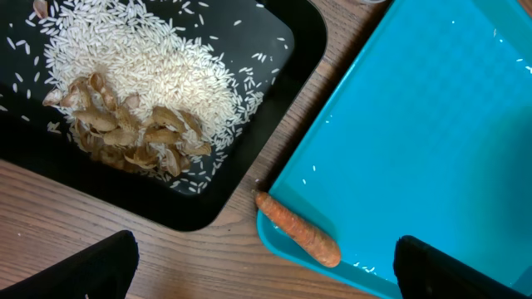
Question: Along the approach direction, how far is the black tray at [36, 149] past the fingertips?
Answer: 103 millimeters.

Question: Along the approach direction, how far is the carrot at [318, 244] past the fingertips?
Answer: 114 millimeters.

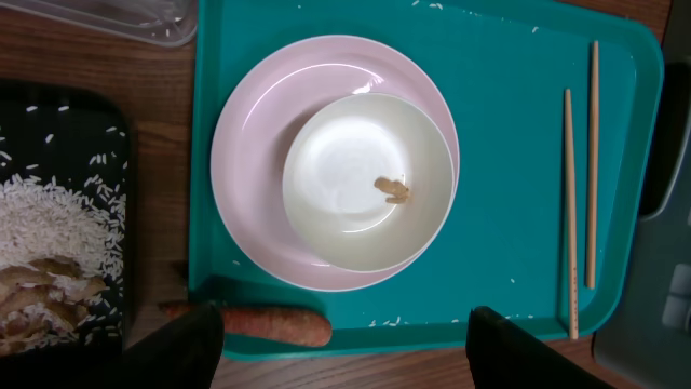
Question: Along the approach direction, how far is the white bowl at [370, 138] past the fingertips?
Answer: 193 millimeters.

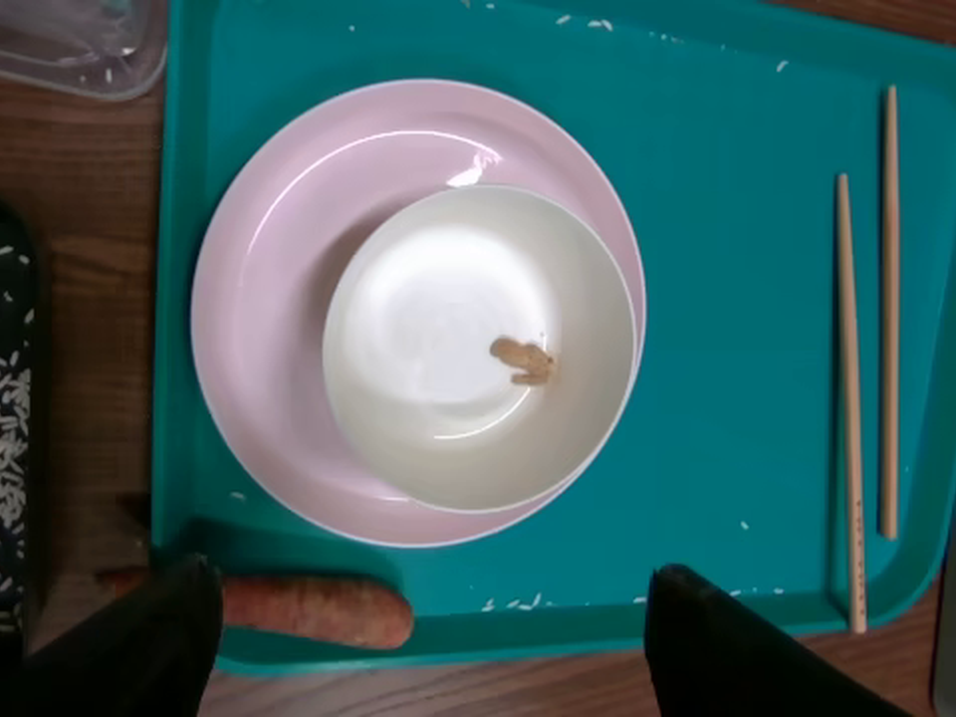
Question: Along the approach direction, how far is the white bowl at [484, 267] past the fingertips?
Answer: 192 millimeters.

